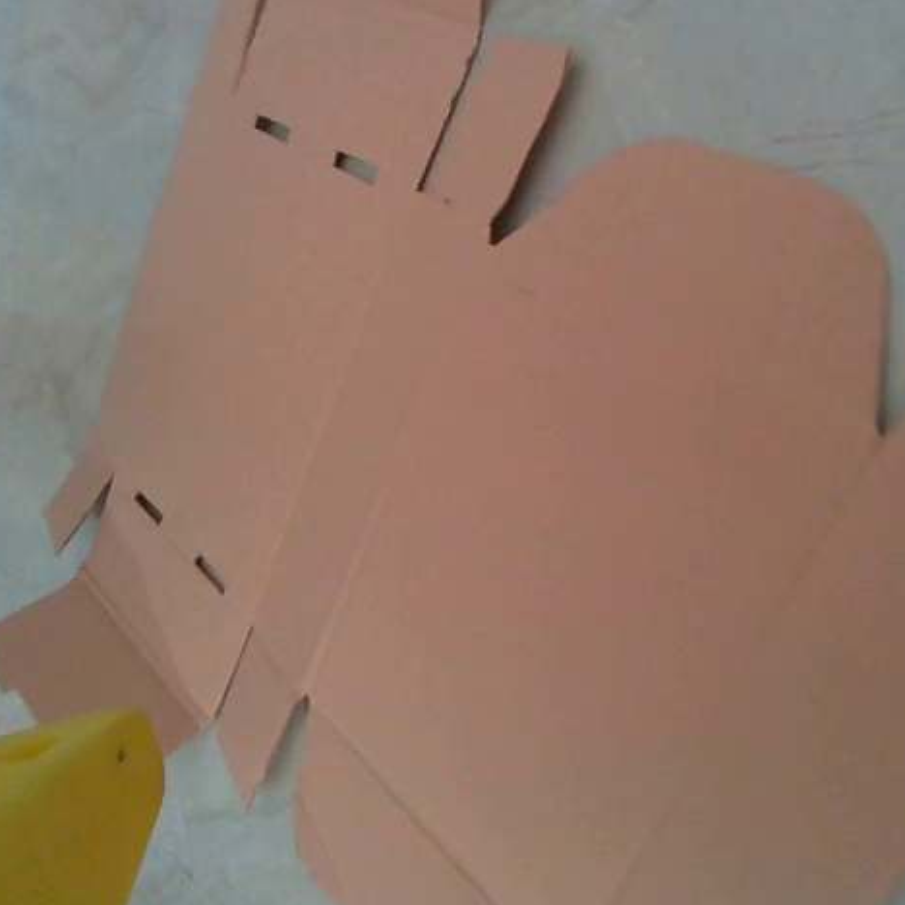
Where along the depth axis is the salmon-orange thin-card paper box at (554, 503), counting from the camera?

18.2 centimeters

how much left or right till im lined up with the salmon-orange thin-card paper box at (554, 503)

right 0.5 centimeters

